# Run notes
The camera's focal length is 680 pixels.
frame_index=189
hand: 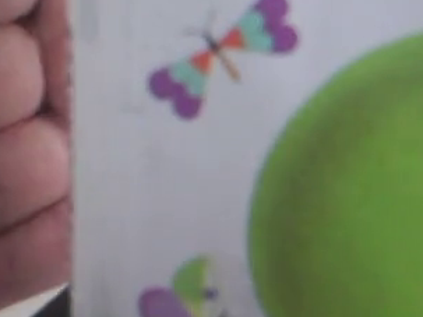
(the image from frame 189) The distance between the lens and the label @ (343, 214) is 6.7 centimetres.
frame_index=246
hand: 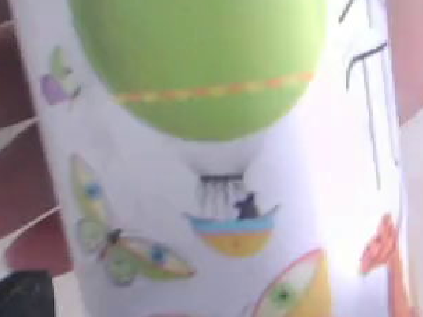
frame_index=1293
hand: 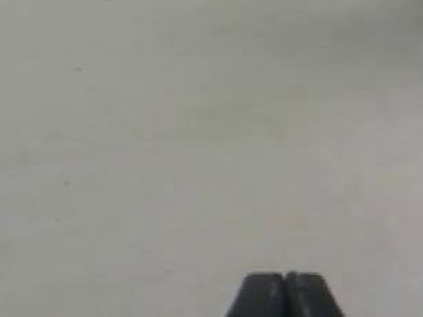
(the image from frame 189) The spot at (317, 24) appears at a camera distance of 6.3 centimetres.
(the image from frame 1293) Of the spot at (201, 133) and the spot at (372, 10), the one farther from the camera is the spot at (372, 10).
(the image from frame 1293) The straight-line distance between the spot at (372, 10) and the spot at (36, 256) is 24.8 centimetres.
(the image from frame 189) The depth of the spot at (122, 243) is 7.5 centimetres.
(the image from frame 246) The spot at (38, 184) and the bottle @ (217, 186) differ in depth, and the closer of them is the bottle @ (217, 186).
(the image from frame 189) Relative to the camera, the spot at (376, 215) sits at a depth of 6.7 centimetres.
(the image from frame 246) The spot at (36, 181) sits 14.6 centimetres from the camera.
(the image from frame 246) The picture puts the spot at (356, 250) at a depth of 9.8 centimetres.
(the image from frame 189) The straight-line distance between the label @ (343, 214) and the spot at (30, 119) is 8.5 centimetres.
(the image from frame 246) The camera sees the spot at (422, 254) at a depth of 30.2 centimetres.
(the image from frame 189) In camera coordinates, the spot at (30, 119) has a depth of 13.6 centimetres.
